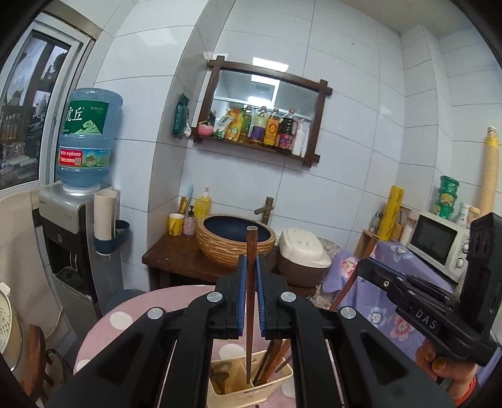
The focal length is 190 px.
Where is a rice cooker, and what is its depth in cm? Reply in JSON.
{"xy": [304, 262], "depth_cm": 71.5}
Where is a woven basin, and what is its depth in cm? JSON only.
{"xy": [215, 237], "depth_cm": 76.2}
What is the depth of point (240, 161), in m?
1.094
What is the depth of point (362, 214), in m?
1.196
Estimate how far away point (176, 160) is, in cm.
95.8
